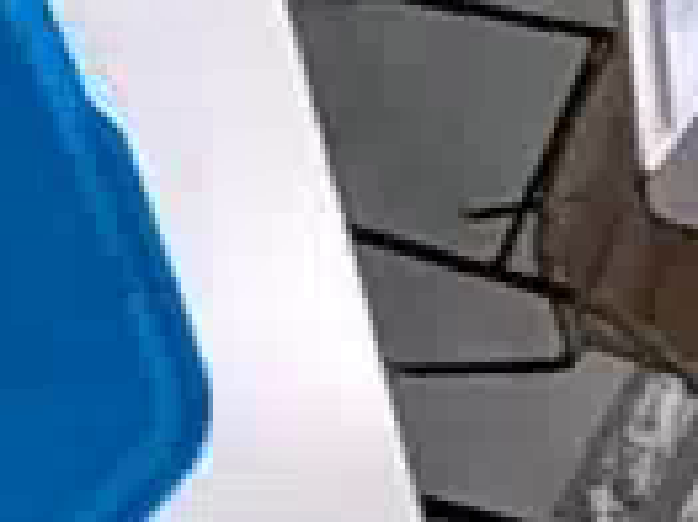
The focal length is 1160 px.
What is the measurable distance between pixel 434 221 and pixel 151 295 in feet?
6.186

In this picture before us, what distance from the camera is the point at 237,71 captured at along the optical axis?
51.5cm

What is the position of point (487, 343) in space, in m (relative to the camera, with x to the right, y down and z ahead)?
(0.307, 0.184, 2.525)

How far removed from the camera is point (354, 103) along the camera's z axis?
78.41 inches

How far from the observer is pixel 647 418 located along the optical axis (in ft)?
11.631

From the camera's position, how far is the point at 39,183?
0.355 m

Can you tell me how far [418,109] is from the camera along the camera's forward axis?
7.082 ft

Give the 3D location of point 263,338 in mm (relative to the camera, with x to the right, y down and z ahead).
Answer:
(-40, 37, 551)

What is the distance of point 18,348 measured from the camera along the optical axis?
398 millimetres

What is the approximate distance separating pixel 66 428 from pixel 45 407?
13mm

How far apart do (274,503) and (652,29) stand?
0.697 m

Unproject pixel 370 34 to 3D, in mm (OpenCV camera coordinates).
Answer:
(39, -390, 2017)

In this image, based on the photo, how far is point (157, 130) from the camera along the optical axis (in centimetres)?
47.7

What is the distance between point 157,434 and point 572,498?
2.817 m

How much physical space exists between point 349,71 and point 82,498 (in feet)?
5.408

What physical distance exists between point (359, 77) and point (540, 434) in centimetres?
122.6

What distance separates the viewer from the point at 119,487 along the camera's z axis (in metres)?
0.372

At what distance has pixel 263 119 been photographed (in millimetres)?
535
